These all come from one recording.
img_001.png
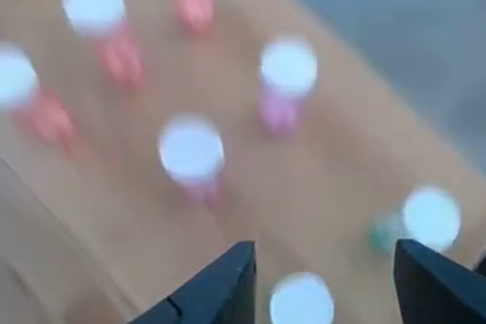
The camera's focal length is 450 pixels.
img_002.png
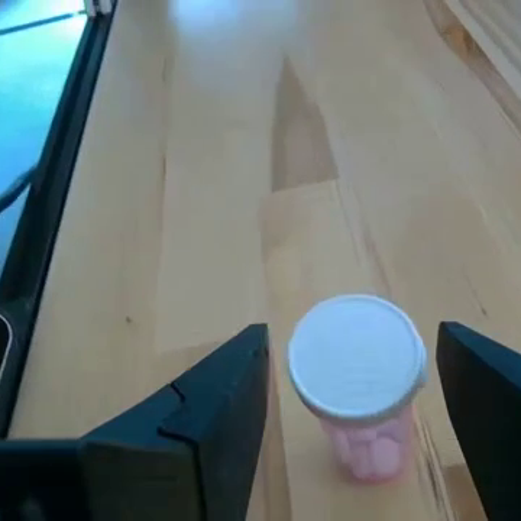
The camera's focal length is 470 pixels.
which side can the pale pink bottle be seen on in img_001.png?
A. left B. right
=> A
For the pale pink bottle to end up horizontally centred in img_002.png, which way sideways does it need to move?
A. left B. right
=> A
